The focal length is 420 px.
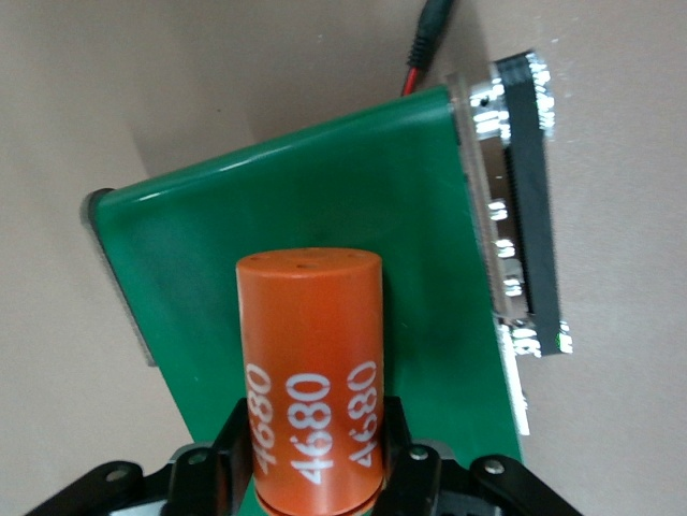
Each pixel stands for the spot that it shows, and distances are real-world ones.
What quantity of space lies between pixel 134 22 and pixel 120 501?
0.216 metres

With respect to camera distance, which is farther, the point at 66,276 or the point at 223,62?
the point at 66,276

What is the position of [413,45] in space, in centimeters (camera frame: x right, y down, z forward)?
(2.9, -9.5, 18.0)

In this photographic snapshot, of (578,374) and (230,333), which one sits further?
(578,374)

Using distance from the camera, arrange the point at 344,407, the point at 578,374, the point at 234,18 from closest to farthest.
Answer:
the point at 344,407
the point at 234,18
the point at 578,374

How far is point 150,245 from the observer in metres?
0.169

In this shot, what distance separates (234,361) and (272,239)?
6.0 cm

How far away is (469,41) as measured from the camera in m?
0.178

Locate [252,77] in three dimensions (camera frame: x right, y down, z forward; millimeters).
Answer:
(-47, -91, 205)

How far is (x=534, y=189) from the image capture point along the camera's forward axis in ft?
0.449

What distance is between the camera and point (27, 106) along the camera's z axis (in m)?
0.241

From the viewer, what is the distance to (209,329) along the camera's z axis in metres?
0.177

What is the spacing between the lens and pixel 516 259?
6.07 inches

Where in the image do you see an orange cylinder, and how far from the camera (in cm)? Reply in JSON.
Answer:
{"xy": [311, 376], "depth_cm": 11.7}

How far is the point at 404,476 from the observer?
0.104 metres

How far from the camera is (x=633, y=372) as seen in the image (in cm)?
21.2

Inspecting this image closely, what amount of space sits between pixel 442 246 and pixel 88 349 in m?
0.281

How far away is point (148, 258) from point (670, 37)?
0.739ft
